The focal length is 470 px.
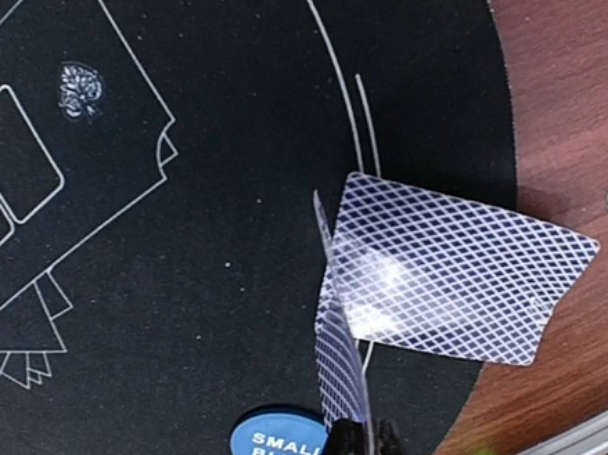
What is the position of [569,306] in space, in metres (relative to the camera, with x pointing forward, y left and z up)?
(0.159, -0.101, -0.032)

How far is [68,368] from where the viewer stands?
18.8cm

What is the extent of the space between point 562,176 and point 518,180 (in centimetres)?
1.7

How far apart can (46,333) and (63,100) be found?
0.10 metres

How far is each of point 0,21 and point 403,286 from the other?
0.17 metres

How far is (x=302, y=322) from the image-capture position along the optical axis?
166mm

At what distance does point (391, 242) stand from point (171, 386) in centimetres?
11.0

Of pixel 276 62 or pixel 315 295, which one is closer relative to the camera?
pixel 276 62

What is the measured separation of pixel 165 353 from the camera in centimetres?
17.8

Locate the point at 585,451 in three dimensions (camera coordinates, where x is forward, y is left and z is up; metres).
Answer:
(0.185, -0.134, -0.115)

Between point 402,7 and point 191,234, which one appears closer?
point 402,7

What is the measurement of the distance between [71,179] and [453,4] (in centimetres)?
14.2

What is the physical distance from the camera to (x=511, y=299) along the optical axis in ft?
0.48

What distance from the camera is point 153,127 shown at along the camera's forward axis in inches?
5.80

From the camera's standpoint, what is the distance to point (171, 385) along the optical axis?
18.4 centimetres

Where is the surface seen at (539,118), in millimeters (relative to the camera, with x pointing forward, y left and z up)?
(137, -76, 35)

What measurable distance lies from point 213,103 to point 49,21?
0.228 ft

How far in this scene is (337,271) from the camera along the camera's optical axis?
0.493 ft

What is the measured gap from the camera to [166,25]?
0.14 metres

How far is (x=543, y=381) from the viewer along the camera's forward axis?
172mm
